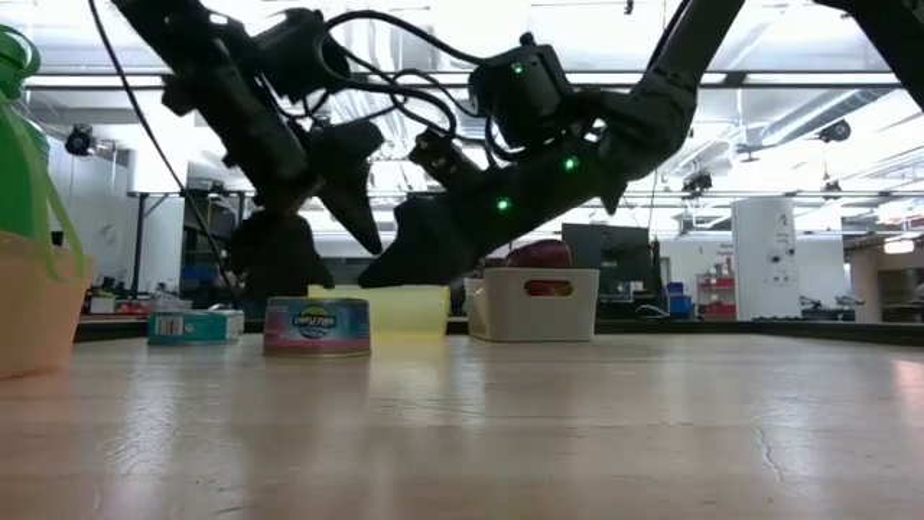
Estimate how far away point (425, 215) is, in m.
0.311
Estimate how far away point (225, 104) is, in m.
0.389
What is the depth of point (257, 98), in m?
0.400
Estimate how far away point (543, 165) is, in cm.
35.5
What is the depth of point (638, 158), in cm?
35.5
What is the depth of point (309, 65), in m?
0.407
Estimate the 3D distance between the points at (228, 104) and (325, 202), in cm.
11.8
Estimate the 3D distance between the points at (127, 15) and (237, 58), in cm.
8.3
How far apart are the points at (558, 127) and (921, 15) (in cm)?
29.3
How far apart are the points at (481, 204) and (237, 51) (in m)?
0.256
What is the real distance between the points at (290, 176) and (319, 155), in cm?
5.3
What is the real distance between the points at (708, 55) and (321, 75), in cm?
32.1
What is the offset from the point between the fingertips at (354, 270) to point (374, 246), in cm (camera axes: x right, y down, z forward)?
2.3, -2.2, -2.7
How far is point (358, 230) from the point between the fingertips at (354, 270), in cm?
5.4
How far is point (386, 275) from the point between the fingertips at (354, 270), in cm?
6.5
